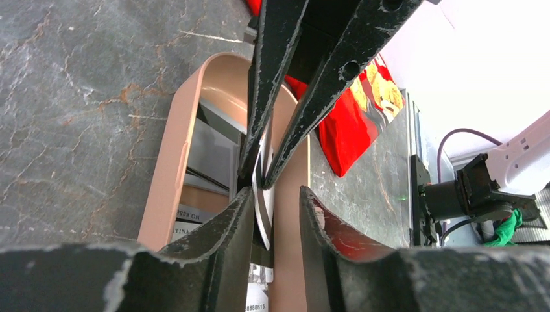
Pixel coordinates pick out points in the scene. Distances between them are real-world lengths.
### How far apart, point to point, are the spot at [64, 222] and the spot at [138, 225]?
I get 3.4 cm.

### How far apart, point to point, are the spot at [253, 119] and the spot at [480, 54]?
I get 64.8 cm.

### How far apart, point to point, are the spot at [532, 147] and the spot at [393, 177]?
I get 17.5 cm.

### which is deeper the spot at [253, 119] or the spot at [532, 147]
Probably the spot at [532, 147].

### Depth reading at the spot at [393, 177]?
Depth: 45.3 cm.

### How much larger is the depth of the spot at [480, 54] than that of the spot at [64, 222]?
It's 45.2 cm farther away.

